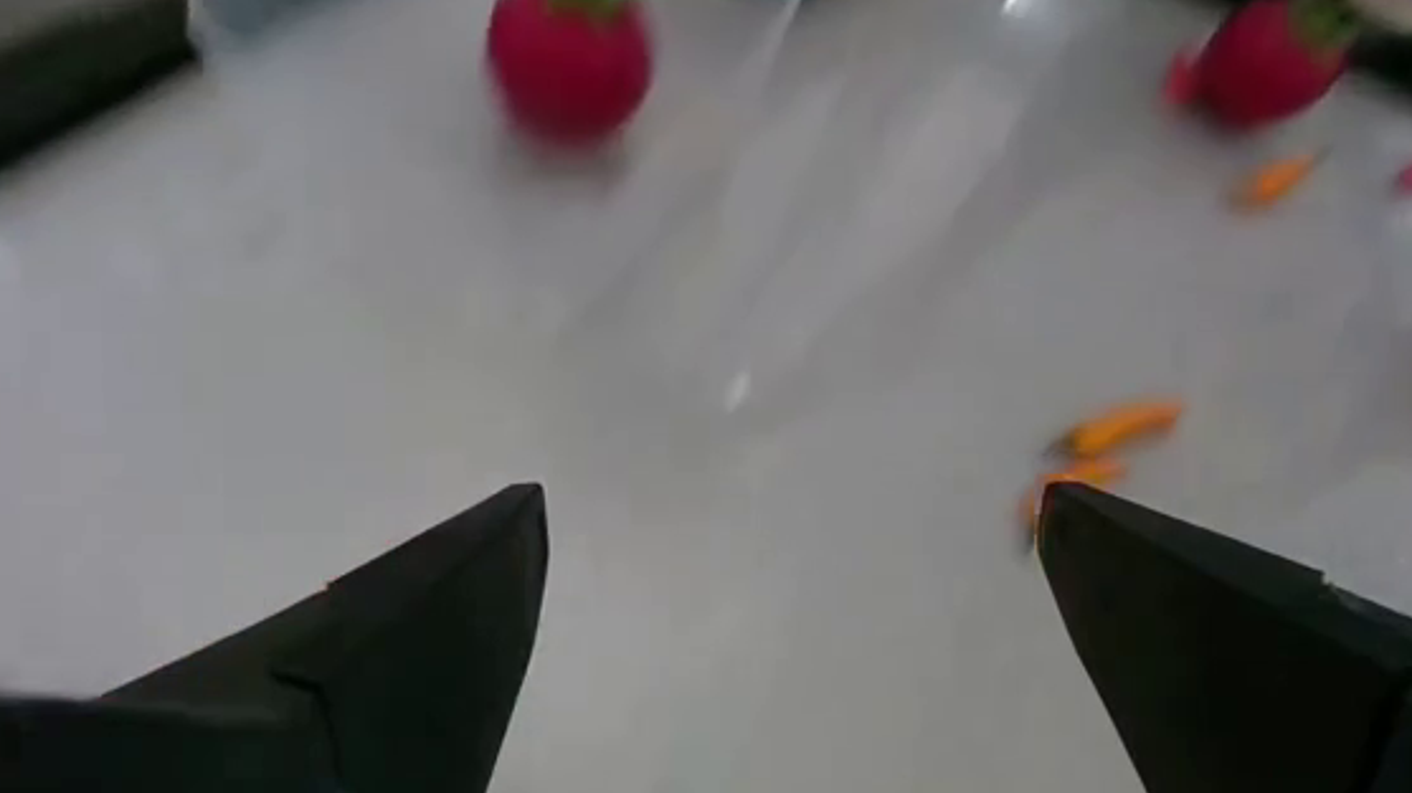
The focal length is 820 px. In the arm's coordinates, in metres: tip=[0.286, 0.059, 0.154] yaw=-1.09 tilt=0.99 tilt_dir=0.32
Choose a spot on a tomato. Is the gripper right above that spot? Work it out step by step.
Tomato: at (566, 44)
Spot straight below the gripper: (627, 768)
Error right in the picture: about -0.049 m
Error up in the picture: about 0.240 m
Picture right, in the arm's axes = (cos(yaw), sin(yaw)) = (cos(-1.09), sin(-1.09)) = (0.462, -0.887)
Picture up, in the arm's axes = (-sin(yaw), cos(yaw)) = (0.887, 0.462)
Move = error right * picture right + error up * picture up = -0.049 * (0.462, -0.887) + 0.240 * (0.887, 0.462) = (0.190, 0.154) m
Goal = tip + move = (0.286, 0.059) + (0.190, 0.154) = (0.476, 0.213) m
Distance to move = sqrt(0.190^2 + 0.154^2) = 0.245 m
Lined up (within 0.02 m)? 0.245 >= 0.02, so no
